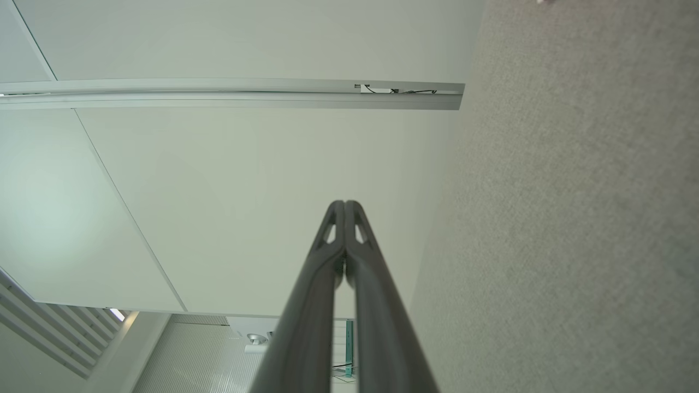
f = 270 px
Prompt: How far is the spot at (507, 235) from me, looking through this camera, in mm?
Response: Its depth is about 224 millimeters.

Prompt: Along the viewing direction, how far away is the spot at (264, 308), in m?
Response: Close to 1.211 meters.

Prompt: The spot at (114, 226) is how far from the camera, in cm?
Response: About 90.5 centimeters from the camera.

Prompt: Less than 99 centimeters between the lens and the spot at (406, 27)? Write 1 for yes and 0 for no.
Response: 1

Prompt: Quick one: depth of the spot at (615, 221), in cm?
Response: The depth is 13.1 centimeters.

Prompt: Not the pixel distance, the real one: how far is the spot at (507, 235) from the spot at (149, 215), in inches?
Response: About 41.0 inches apart.

